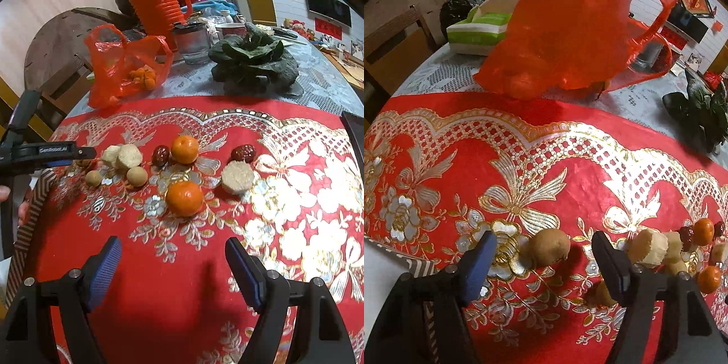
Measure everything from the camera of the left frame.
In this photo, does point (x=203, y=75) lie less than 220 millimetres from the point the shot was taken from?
Nope
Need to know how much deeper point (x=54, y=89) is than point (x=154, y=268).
477 millimetres
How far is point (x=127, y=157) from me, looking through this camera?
203 millimetres
